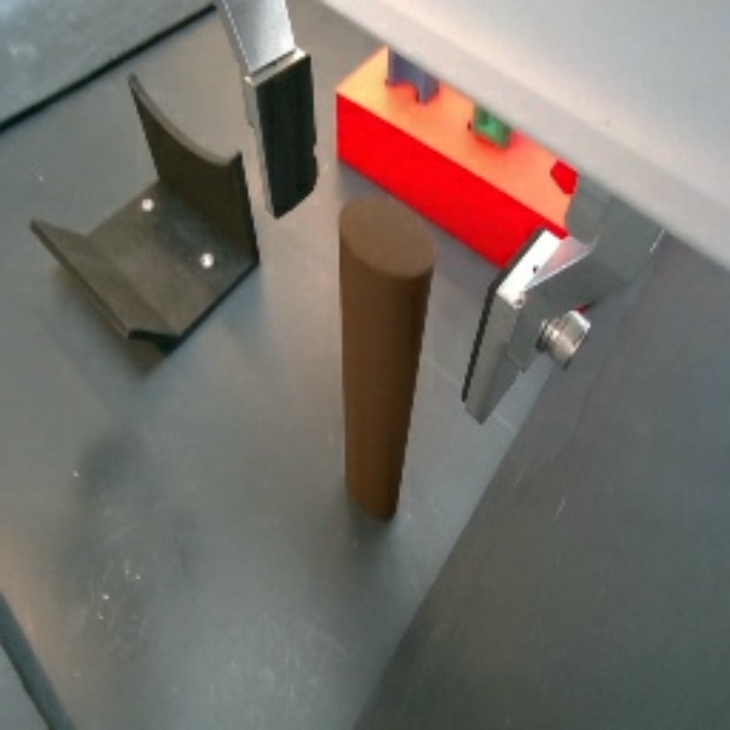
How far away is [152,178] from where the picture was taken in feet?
1.28

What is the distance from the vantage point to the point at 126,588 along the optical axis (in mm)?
238

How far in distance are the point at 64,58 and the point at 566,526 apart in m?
0.55

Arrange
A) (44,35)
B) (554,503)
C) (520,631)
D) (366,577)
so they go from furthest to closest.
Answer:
(44,35)
(366,577)
(554,503)
(520,631)

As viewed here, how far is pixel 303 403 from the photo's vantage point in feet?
0.95

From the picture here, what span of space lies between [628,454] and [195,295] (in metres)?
0.28

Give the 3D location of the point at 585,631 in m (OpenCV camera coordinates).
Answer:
(0.085, 0.074, 0.163)

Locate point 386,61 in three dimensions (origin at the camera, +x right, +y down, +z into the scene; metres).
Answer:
(0.025, -0.195, 0.379)

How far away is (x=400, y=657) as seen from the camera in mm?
213

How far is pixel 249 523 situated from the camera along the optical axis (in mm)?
254

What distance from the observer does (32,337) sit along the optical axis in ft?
1.02

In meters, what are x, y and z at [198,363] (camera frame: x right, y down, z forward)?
(-0.108, -0.001, 0.302)

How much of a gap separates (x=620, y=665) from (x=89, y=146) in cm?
48.6

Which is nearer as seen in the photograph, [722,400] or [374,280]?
[374,280]

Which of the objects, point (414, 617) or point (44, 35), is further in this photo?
point (44, 35)

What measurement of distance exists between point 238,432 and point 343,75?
324mm

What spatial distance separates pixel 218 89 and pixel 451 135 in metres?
0.26

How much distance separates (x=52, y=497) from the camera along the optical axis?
10.23 inches

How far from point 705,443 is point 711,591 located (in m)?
0.06

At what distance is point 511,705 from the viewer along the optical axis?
0.16 metres

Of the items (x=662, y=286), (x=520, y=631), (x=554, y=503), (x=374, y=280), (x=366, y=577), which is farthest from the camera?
(x=662, y=286)

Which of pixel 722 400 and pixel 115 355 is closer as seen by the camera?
pixel 722 400

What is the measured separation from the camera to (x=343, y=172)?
1.288ft
